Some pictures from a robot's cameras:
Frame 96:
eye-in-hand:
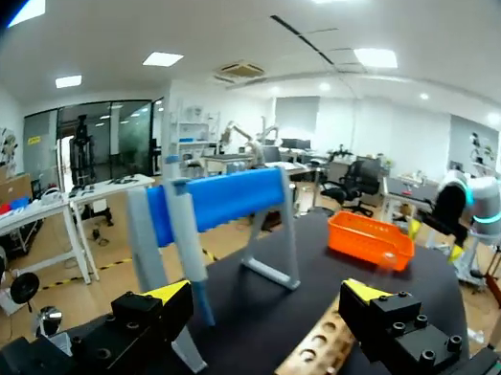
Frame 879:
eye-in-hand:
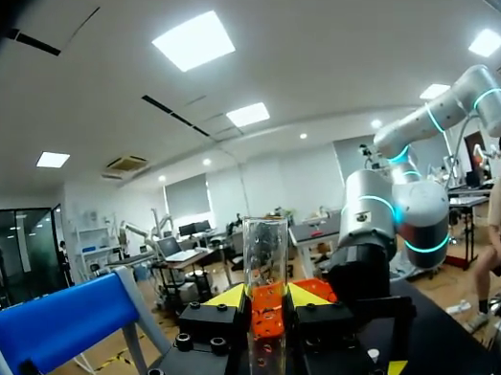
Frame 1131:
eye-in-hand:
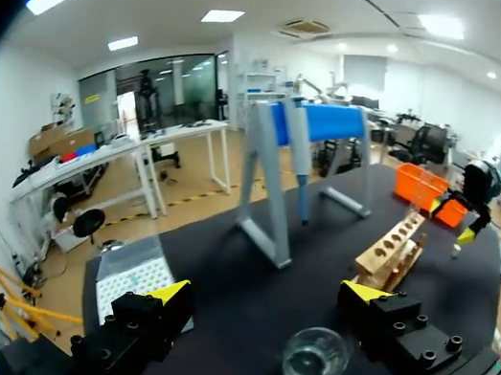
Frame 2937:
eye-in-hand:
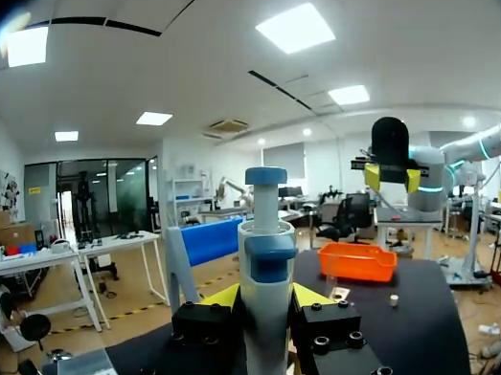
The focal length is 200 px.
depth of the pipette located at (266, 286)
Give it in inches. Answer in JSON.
{"answer_in": 3.5}
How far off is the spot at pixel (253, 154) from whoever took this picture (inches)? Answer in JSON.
{"answer_in": 267.7}
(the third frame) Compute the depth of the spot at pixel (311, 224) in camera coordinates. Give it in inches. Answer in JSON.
{"answer_in": 17.9}
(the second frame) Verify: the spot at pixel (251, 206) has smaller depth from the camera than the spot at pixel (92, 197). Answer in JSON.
{"answer": false}
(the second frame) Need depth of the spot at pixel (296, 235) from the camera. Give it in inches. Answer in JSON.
{"answer_in": 76.5}
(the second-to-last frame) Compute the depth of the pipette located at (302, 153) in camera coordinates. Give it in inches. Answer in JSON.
{"answer_in": 11.4}
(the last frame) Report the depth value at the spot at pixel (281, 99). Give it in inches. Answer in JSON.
{"answer_in": 127.4}
